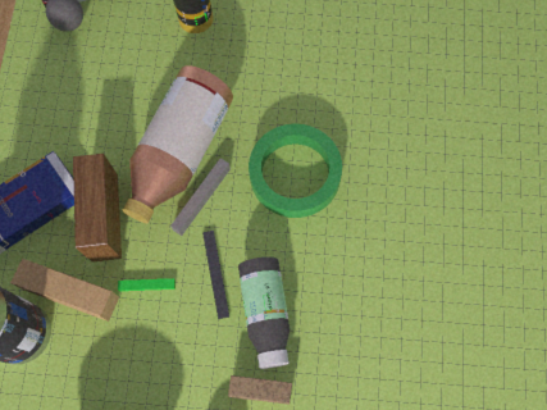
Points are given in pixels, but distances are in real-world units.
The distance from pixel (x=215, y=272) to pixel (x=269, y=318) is 3.6 inches.
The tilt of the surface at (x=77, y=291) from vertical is 90°.
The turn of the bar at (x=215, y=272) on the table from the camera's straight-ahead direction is 7°.
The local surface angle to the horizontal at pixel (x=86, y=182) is 0°.
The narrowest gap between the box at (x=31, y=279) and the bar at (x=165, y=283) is 0.2 inches.
